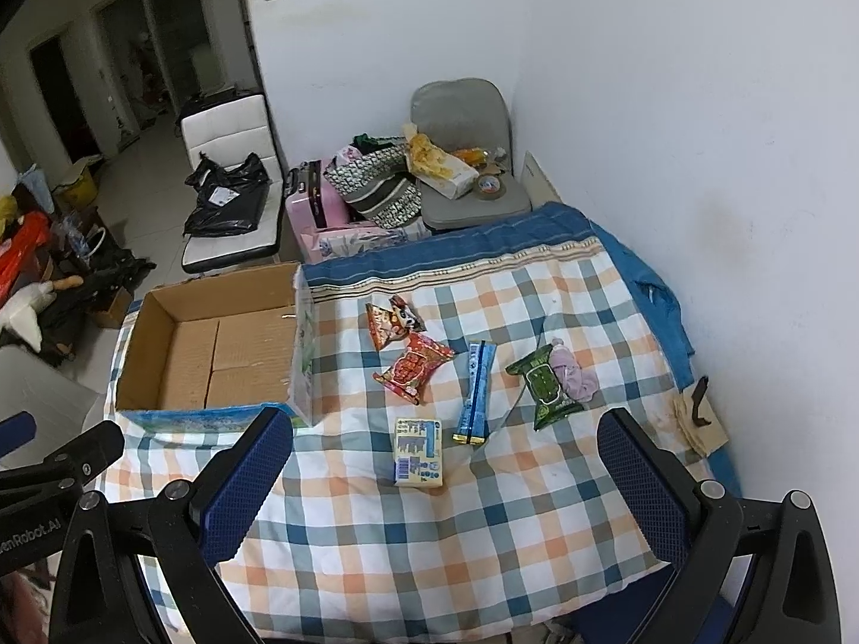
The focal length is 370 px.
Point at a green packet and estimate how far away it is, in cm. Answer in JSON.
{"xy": [546, 386], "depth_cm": 52.2}
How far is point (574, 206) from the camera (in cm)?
101.8
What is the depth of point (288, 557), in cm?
38.4
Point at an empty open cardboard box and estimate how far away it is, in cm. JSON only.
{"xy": [210, 354], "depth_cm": 57.2}
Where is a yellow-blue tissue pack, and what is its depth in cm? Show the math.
Pixel: (419, 451)
Edges: (392, 454), (442, 452)
Size in the image = √((442 - 392)² + (454 - 452)²) = 50 px
Physical size ≈ 6.5 cm
Distance = focal length × physical size / size in the image = 370 × 6.5 / 50 = 48.1 cm
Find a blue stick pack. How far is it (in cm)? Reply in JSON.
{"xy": [477, 392], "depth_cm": 52.8}
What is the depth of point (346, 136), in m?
1.358
